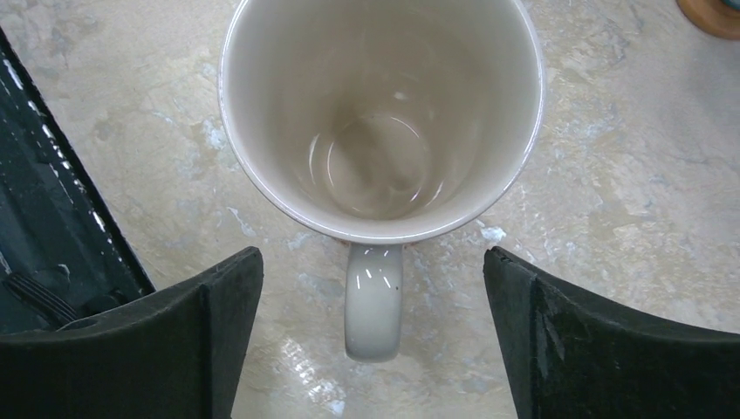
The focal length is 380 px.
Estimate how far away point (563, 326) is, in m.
0.087
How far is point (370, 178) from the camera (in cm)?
23.5
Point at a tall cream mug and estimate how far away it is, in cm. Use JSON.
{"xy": [381, 92], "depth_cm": 20.3}
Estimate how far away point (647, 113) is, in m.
0.254
